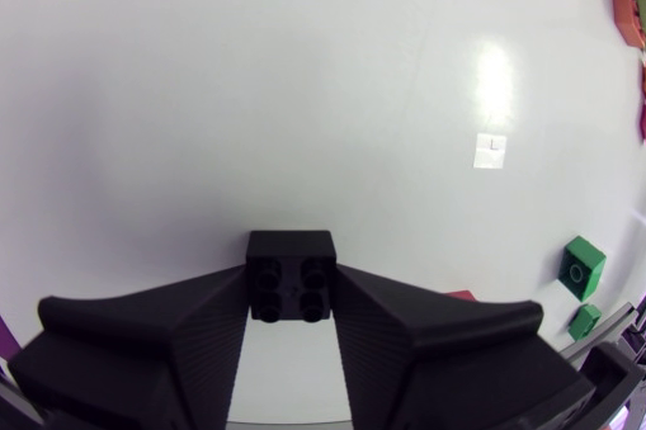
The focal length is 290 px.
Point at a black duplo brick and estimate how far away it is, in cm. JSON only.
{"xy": [292, 256], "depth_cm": 9.7}
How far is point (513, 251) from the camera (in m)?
0.122
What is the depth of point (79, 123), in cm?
9.6
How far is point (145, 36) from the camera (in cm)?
8.5
